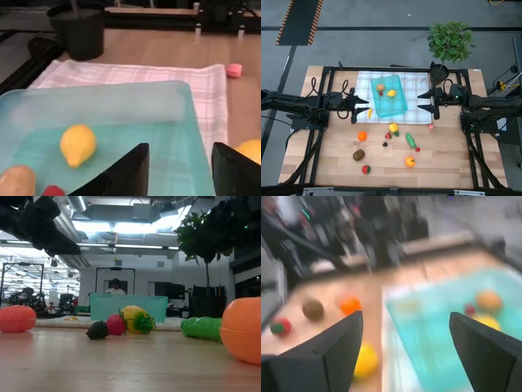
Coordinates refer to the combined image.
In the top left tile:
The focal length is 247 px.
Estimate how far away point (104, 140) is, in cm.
34.8
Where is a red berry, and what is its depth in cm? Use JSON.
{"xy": [52, 194], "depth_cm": 25.7}
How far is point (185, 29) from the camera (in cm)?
63.8
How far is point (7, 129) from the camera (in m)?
0.331
